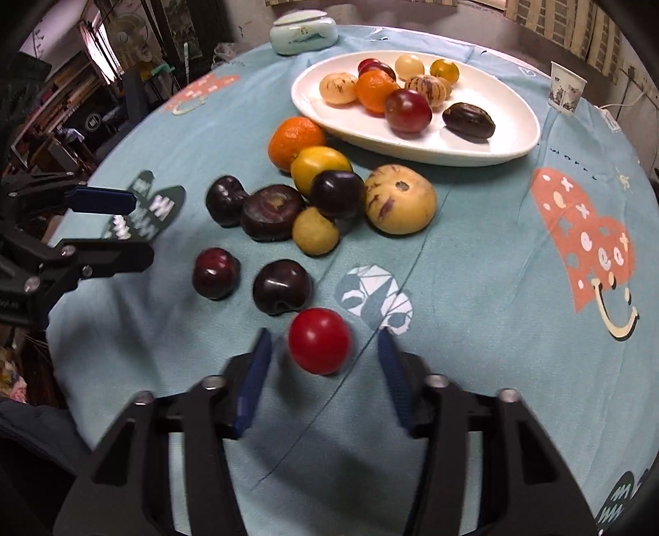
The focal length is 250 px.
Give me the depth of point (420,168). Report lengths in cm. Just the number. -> 17.3
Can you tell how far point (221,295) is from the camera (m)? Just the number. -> 0.144
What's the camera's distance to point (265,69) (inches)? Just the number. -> 12.5
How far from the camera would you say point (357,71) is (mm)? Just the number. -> 245
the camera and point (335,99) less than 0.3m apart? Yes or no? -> Yes.
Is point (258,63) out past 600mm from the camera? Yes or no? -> No.
